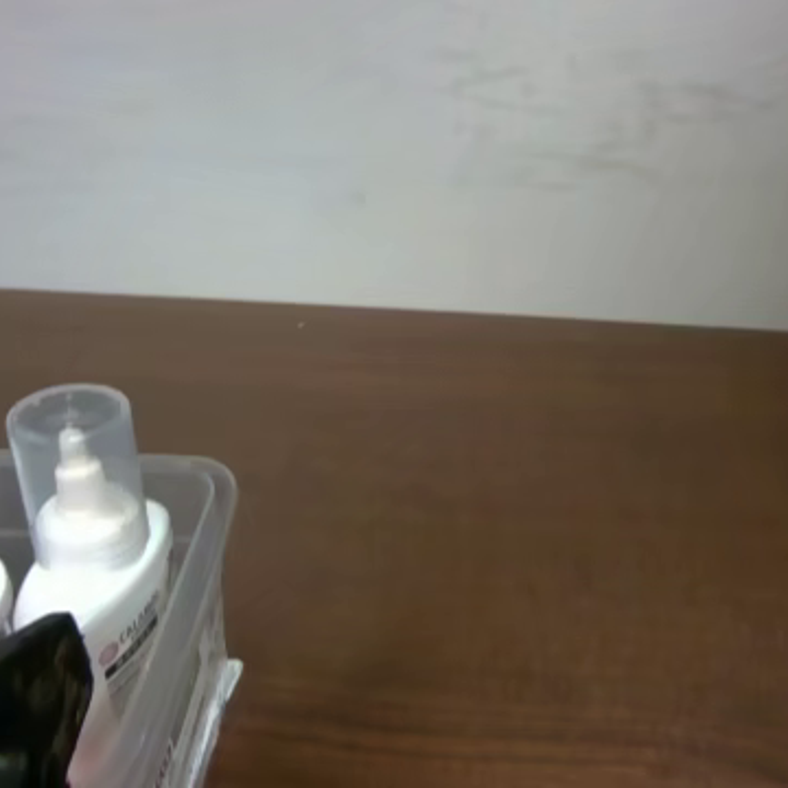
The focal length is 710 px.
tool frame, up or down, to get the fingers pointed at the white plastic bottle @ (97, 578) down
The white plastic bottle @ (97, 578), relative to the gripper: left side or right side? left
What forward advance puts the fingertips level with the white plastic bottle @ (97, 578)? 0.083 m
